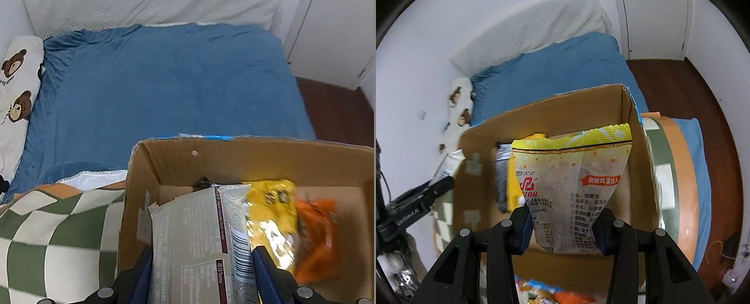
The camera sees the point at (205,227) at a depth of 0.110m.
distance from the bed at (166,88) to the orange pack at (319,240) is roughly 0.797m
In this image, the depth of the grey cookie packet at (195,254) is roughly 0.096m.
From the camera's viewpoint, the closer of the point at (314,145) and the point at (126,72) is the point at (314,145).
Seen from the camera, the yellow pack at (273,215) lies at a depth of 0.223m.
